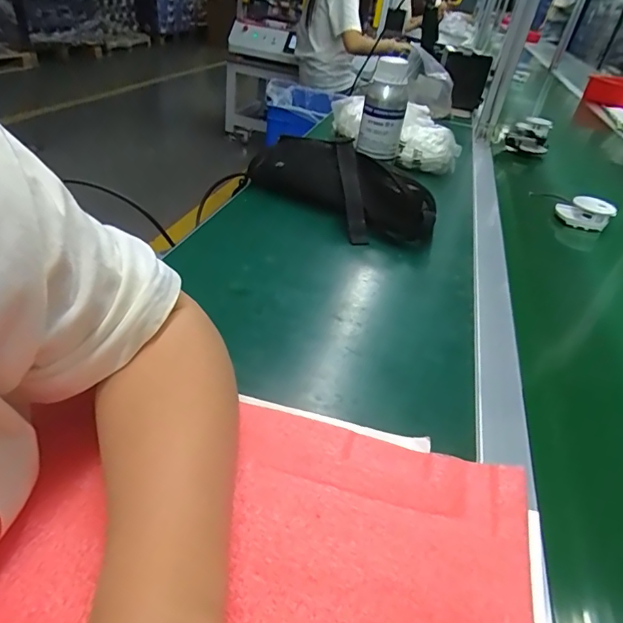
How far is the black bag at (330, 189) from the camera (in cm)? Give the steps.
Edges: (271, 146), (429, 239)
Actual size ≈ 26.3 cm
Size in the image = √((429 − 271)² + (239 − 146)²) = 183 px
Focal length ≈ 460 px
Depth = focal length × actual size / size in the image = 460 × 26.3 / 183 = 66.1 cm
